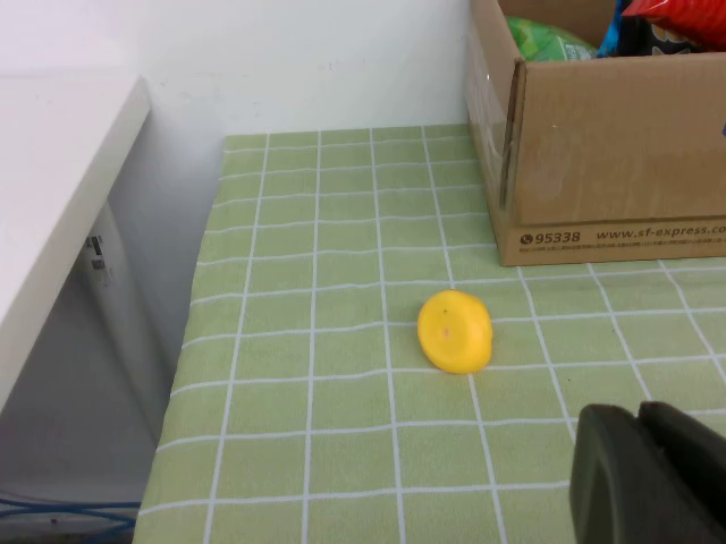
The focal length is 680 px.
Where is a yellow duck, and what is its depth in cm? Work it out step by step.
Pixel: (454, 331)
Endpoints: (454, 290), (454, 373)
Span in the image = 373 − 290 = 83 px
Physical span ≈ 4.5 cm
Distance = focal length × physical span / span in the image = 680 × 4.5 / 83 = 36.9 cm
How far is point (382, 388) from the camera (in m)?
0.372
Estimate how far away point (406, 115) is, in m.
0.581
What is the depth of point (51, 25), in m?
0.535
